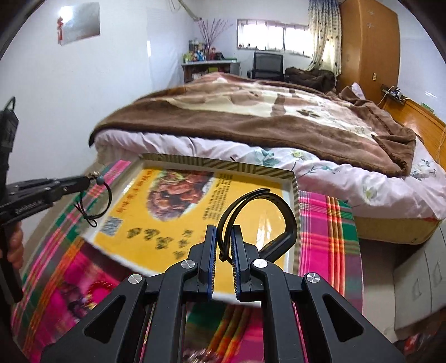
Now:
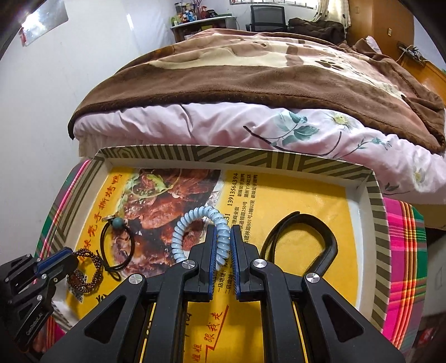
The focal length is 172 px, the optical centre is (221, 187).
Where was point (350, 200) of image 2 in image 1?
[284, 190]
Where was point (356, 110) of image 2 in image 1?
[316, 148]
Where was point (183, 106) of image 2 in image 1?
[191, 139]
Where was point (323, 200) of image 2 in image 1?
hidden
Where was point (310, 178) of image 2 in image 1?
[259, 177]
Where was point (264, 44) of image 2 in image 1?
[257, 95]
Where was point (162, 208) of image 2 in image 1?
[181, 187]
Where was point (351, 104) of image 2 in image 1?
[313, 144]
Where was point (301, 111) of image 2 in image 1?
[271, 149]
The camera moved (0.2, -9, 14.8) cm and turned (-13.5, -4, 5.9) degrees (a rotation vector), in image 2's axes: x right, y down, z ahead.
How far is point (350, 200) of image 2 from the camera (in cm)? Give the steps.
Match in image 1: (284, 190)
Lens distortion: too large to triangulate
Depth: about 13.7 cm
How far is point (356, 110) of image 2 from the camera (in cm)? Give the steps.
Match in image 1: (316, 148)
Lens distortion: too large to triangulate
Depth: about 30.4 cm
